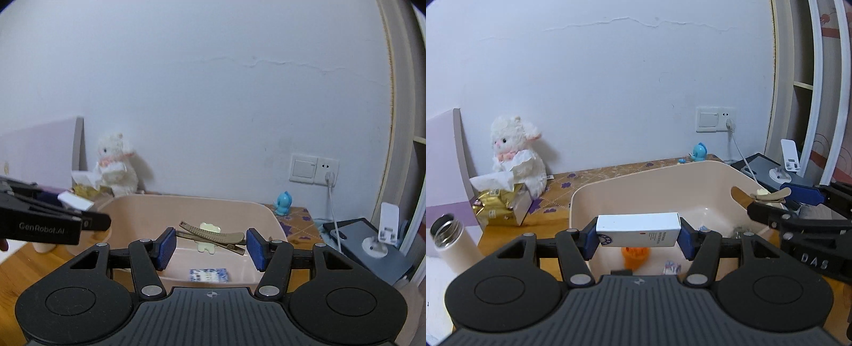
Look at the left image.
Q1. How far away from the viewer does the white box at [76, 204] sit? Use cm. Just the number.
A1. 15.9

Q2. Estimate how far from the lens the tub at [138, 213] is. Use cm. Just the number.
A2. 37.7

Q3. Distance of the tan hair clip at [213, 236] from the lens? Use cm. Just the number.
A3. 14.0

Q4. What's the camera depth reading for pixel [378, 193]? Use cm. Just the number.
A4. 56.6

